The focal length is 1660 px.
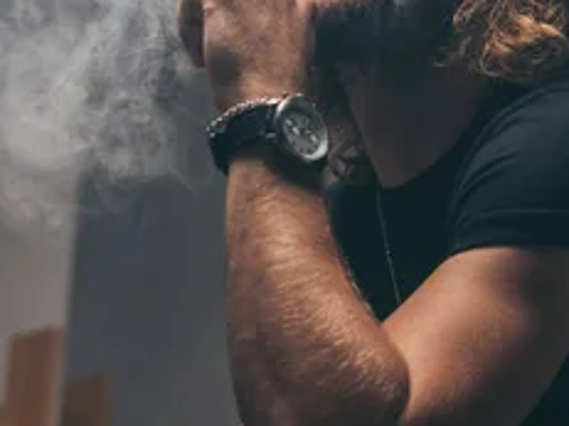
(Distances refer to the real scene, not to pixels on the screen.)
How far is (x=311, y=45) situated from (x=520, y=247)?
33cm

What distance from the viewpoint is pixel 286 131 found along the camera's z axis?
121 centimetres

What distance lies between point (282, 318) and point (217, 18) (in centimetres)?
33

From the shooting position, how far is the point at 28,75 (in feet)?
11.4

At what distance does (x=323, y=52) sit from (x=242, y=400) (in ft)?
1.82

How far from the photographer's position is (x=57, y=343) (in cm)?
311

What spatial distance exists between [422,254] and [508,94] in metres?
0.17

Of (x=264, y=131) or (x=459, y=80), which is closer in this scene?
(x=264, y=131)

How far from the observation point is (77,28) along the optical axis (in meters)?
3.10

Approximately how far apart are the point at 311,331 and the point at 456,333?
0.09 meters

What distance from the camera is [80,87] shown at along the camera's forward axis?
9.57ft

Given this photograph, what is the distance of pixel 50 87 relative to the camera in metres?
3.16

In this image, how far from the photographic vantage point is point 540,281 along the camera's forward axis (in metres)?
1.10

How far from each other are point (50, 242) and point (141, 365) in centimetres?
42

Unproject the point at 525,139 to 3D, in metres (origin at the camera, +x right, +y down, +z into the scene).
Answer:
(0.17, -0.05, 1.18)

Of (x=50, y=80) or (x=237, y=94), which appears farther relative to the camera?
(x=50, y=80)

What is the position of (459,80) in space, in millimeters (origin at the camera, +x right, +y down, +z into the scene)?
(160, -122, 1519)

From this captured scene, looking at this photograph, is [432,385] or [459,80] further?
[459,80]

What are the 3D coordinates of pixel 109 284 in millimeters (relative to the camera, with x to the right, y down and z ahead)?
(-362, 148, 3462)

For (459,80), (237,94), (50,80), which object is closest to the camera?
(237,94)

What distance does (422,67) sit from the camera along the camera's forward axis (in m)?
1.56

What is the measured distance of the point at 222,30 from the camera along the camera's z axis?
52.2 inches

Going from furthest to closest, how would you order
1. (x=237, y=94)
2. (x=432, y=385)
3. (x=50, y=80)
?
(x=50, y=80), (x=237, y=94), (x=432, y=385)
